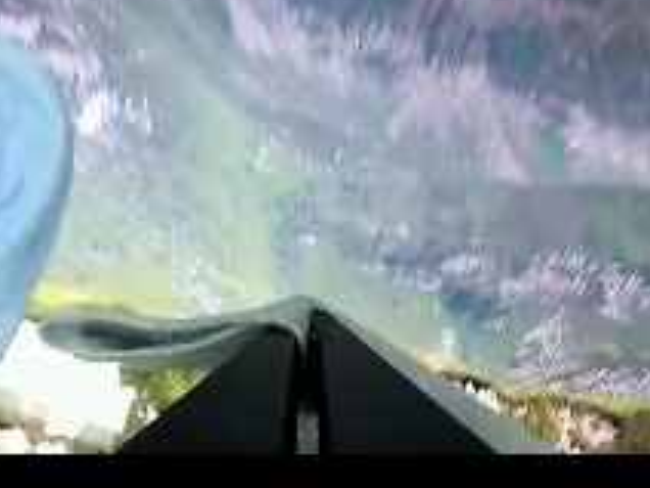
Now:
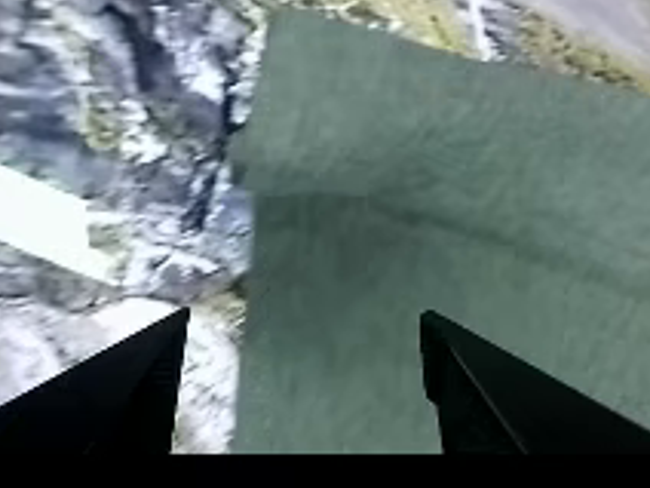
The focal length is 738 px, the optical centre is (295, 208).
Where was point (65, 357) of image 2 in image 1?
[171, 148]
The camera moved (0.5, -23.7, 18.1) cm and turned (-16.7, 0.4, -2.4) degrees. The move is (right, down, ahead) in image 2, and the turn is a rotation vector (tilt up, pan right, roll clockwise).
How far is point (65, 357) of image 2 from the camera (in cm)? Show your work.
Same point in image 1: (171, 148)
Lens distortion: small
With the camera's turn undone = (171, 148) rotated by (16.7, -0.4, 2.4) degrees = (164, -86)
Disparity in y = -86 - 357 = -443 px
Pixels from centre = -86 - 208 = -294 px
Depth = (focal length × move down - pixels from centre × move ahead) / disparity = (738 × (-23.7) - (-294) × 18.1) / (-443) = (-17490.6 - (-5321.4)) / (-443) = -12169.2 / (-443) = 27.5 cm
